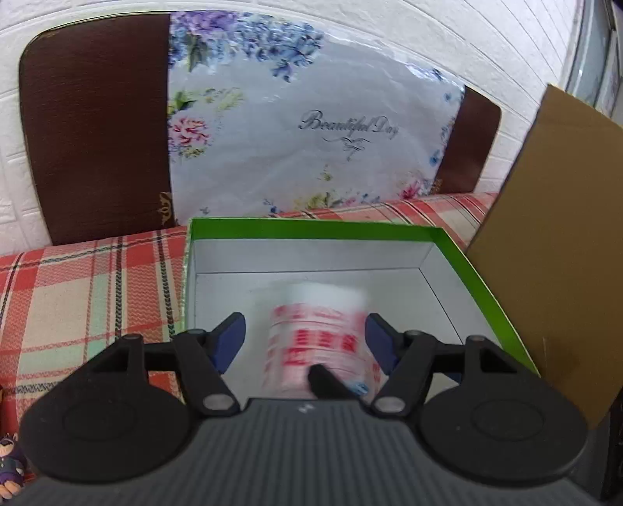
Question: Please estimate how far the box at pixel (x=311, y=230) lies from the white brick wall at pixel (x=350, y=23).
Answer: 10.6 inches

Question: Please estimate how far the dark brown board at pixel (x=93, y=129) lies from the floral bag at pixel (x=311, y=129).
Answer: 9.9 inches

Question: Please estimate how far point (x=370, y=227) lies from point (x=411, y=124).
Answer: 9.2 inches

